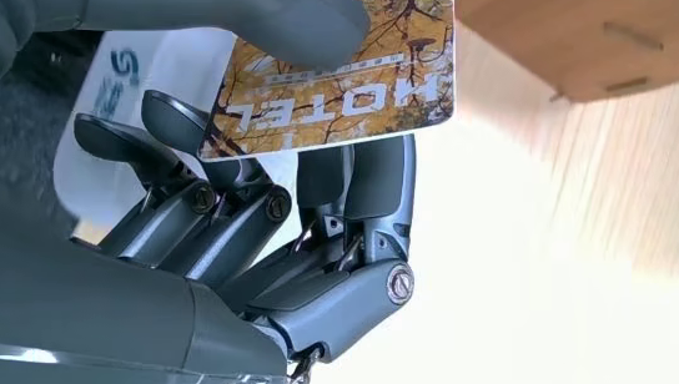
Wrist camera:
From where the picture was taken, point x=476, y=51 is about 28.4 cm away.
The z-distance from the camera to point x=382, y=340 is 26.1 cm.
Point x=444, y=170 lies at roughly 27.6 cm from the camera.
